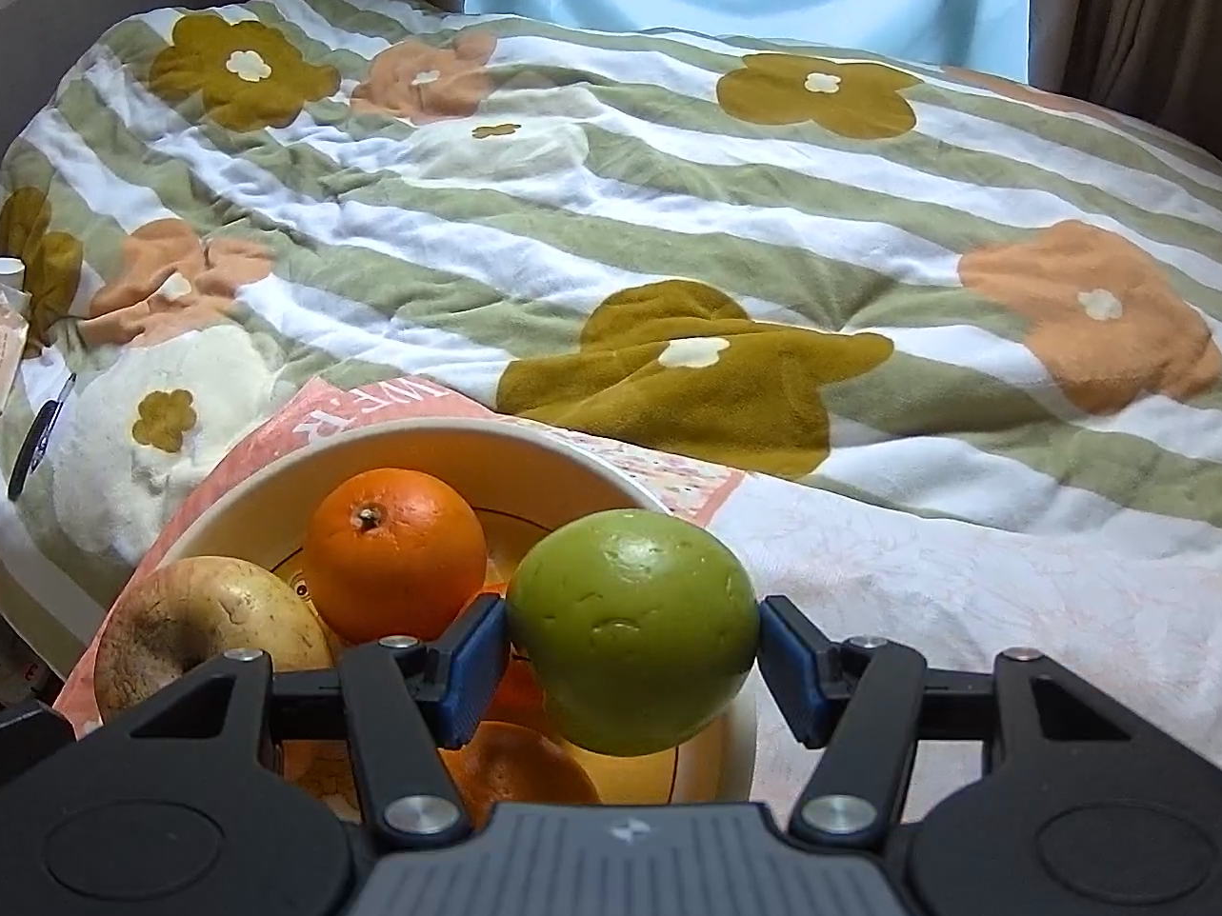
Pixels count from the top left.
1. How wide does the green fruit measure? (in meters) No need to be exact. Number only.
0.04
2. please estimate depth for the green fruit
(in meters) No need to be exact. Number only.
0.12
